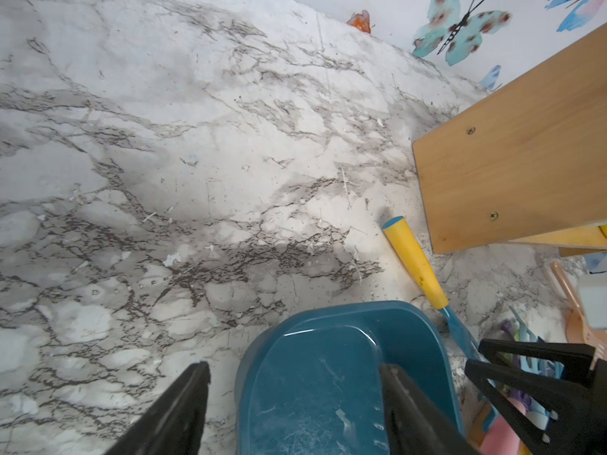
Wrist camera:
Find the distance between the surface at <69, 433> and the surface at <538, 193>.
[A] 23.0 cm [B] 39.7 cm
B
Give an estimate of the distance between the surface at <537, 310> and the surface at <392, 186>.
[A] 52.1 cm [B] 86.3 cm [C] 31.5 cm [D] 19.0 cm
C
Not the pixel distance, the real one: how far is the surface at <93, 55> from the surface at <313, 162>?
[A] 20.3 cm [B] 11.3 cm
A
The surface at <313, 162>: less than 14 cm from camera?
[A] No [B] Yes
A
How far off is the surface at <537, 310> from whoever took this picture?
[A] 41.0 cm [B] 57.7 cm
A
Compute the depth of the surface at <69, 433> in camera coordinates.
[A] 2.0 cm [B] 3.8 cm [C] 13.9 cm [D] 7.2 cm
C
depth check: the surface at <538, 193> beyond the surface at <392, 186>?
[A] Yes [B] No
B
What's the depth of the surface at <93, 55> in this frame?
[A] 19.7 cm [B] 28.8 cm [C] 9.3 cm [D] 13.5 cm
A
